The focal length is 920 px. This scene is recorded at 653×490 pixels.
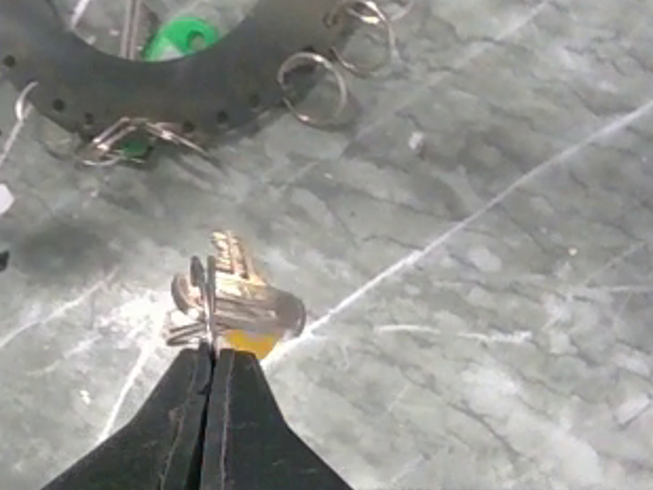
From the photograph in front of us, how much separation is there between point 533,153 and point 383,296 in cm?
6.2

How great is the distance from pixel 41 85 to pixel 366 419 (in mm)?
151

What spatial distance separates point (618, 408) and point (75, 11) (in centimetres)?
21.1

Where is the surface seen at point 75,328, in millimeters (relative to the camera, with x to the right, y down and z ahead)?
(-87, 29, 309)

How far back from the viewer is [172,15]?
0.956 ft

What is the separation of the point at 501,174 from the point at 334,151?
51 millimetres

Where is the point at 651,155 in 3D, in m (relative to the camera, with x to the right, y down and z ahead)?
(0.092, -0.026, 0.270)

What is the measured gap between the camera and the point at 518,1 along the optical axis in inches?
10.69

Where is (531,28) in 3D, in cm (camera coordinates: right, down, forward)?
(5.9, -6.3, 27.2)

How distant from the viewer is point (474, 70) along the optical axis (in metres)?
0.28

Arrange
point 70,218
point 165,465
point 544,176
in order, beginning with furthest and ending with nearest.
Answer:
point 70,218 > point 544,176 > point 165,465

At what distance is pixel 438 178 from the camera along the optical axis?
0.922 ft

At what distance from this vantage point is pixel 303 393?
0.30m

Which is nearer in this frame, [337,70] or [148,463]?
[148,463]

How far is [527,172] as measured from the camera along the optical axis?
0.28 m

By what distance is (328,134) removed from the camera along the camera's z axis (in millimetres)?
286

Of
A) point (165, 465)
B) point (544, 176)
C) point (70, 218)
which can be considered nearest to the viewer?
point (165, 465)

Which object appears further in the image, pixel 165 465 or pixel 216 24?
pixel 216 24

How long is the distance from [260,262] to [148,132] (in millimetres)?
55

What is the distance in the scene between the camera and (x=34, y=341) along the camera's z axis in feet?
1.02

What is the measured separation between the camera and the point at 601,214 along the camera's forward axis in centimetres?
27.4

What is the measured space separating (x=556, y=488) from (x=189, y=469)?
0.708ft

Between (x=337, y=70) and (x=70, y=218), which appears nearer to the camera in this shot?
(x=337, y=70)
